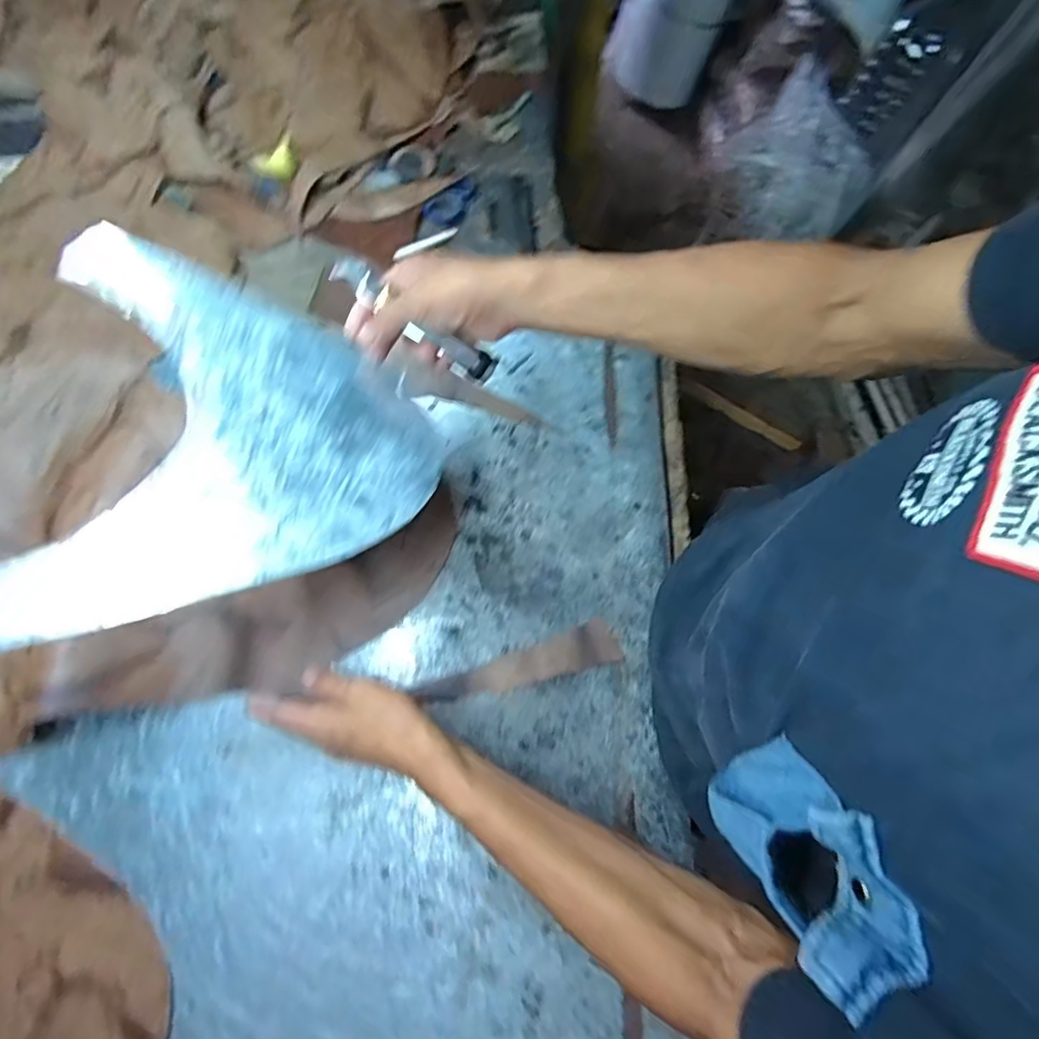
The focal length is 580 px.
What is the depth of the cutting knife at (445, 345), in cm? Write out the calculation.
Edge pixels: (334, 263), (489, 376)
Physical size parallel to the image plane ≈ 15.6 cm
Apparent size = √((489 − 334)² + (376 − 263)²) = 192 px
Distance = focal length × physical size ÷ apparent size = 580 × 15.6 ÷ 192 = 47.1 cm
